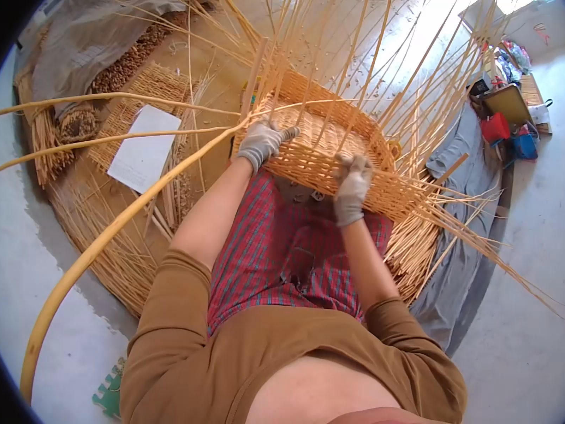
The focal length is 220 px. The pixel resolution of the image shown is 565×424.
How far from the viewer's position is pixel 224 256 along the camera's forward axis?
0.484 meters

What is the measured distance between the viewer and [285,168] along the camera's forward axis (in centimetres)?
53.1

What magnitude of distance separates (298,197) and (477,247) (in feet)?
2.398

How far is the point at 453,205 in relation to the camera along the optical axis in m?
0.965

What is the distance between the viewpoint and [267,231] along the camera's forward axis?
51.5 cm

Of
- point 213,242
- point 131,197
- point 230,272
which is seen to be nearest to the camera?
point 213,242

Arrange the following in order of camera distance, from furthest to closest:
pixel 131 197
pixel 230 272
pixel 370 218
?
1. pixel 131 197
2. pixel 370 218
3. pixel 230 272

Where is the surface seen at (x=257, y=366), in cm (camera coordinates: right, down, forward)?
(-2.7, 14.9, 17.1)

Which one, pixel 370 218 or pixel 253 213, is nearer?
pixel 253 213

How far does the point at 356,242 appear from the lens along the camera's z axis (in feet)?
1.381

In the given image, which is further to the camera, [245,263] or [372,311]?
[245,263]

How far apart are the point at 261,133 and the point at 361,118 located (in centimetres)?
71.0

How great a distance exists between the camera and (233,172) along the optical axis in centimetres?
36.6

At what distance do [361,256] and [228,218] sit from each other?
26.7 centimetres

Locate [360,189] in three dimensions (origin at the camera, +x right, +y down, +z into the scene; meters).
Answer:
(0.163, -0.049, 0.439)

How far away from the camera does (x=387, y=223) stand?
570mm

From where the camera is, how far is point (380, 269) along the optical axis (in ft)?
1.330

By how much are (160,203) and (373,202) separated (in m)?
0.777

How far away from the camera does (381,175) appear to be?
526 mm

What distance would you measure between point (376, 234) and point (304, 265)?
9.07 inches

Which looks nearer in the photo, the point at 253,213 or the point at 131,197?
the point at 253,213

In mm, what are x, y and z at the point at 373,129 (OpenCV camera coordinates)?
(421, -389, 906)

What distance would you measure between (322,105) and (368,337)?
906mm
